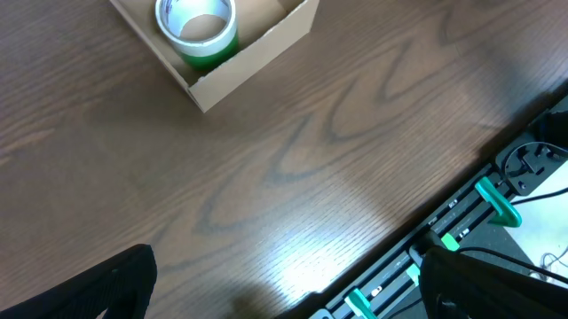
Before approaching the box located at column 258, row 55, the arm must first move 33 mm left and 33 mm up.
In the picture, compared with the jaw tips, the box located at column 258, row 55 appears higher.
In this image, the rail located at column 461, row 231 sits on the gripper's right.
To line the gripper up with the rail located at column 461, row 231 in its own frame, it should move 235 mm right and 182 mm down.
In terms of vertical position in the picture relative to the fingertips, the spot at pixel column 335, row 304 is further down.
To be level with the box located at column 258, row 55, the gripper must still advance 300 mm.
